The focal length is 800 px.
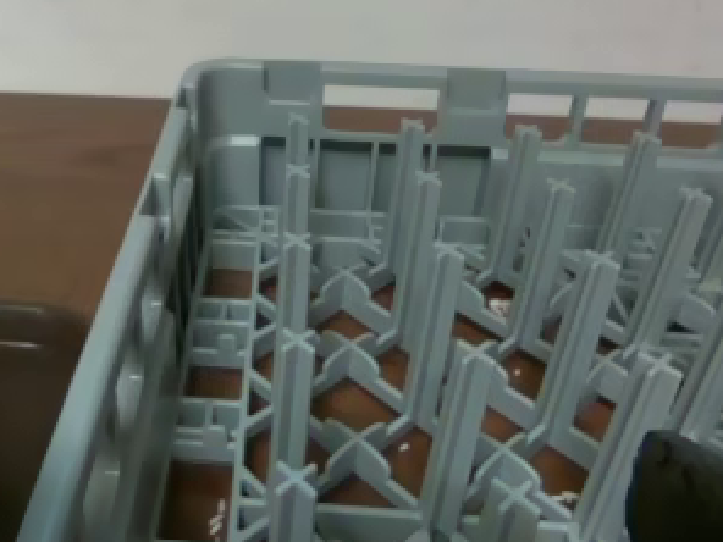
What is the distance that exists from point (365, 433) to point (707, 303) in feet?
0.639

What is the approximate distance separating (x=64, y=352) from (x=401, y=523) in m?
0.167

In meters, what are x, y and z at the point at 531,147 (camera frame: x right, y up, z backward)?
(0.082, 0.062, -0.408)

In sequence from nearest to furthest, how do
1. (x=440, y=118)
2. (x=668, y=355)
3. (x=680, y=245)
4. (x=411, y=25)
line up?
(x=680, y=245) → (x=668, y=355) → (x=440, y=118) → (x=411, y=25)

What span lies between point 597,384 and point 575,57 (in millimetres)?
318

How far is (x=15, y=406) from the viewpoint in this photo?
318 mm

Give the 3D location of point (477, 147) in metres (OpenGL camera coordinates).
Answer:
(0.057, 0.064, -0.418)

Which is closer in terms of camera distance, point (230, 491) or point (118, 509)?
point (118, 509)

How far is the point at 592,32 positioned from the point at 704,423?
34.3cm

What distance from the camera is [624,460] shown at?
0.272 m

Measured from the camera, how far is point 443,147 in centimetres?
41.6

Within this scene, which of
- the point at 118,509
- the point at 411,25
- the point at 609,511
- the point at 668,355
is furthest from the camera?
the point at 411,25

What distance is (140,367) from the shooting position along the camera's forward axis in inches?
9.79

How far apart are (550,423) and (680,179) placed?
0.533ft

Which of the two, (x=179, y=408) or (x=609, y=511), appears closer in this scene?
(x=609, y=511)

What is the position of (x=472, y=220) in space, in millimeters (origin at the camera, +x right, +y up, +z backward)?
(56, 27, -430)

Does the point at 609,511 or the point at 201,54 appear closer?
the point at 609,511

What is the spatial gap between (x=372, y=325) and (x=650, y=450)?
0.924ft

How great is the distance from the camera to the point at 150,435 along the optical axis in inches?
10.22

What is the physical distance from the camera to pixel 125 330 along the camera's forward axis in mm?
226

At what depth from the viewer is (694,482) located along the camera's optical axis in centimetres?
8.9

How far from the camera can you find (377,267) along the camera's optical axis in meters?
0.410

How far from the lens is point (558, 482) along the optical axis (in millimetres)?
320
